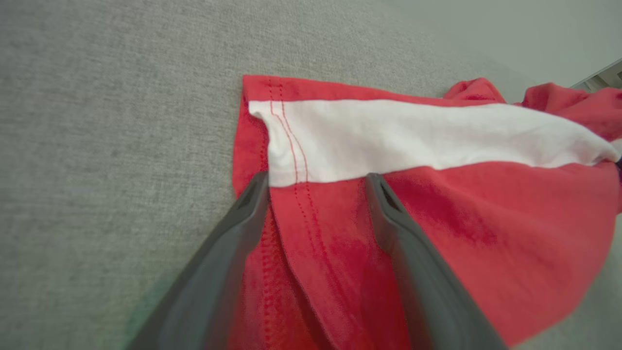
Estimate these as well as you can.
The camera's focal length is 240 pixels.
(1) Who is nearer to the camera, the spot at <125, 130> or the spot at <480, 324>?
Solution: The spot at <480, 324>
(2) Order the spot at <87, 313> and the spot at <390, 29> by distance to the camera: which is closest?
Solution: The spot at <87, 313>
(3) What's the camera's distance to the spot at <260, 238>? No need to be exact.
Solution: 9 centimetres
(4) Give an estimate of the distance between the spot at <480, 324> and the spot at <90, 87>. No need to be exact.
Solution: 14 centimetres
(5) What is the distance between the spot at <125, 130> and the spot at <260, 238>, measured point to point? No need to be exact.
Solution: 6 centimetres
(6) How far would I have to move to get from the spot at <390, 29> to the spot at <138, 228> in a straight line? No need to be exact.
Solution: 23 centimetres
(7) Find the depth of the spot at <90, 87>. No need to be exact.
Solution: 9 centimetres
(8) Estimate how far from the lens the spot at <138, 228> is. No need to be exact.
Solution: 8 centimetres
